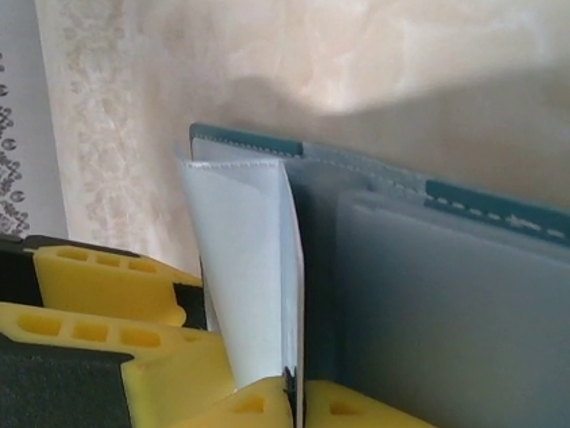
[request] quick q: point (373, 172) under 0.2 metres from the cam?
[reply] yes
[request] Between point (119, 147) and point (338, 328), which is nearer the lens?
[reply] point (338, 328)
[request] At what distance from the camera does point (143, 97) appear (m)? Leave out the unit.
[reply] 0.232
